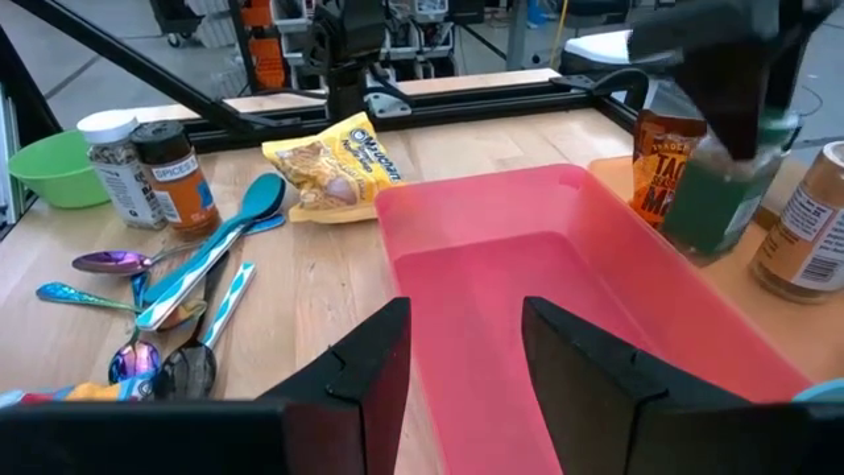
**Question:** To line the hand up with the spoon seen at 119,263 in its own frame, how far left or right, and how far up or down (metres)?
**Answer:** left by 0.272, then down by 0.090

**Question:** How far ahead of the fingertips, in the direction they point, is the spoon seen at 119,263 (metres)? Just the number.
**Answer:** 0.237

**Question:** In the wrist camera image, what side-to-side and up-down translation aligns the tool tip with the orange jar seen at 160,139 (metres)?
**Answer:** left by 0.229, then up by 0.011

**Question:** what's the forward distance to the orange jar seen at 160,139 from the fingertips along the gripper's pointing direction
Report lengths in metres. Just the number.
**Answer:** 0.262

